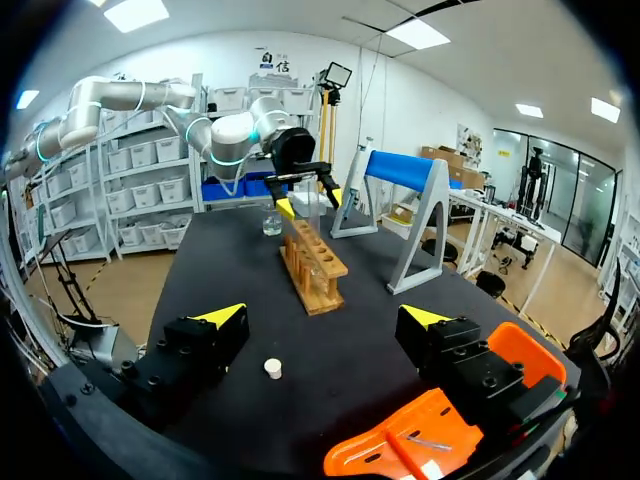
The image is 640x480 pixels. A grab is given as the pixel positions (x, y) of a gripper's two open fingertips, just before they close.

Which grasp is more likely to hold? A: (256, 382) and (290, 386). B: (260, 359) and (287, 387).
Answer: B

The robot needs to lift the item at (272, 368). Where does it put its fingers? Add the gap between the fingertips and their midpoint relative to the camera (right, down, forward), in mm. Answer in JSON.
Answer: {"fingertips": [[259, 375], [290, 368]], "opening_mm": 43, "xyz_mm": [-66, 184, 231]}

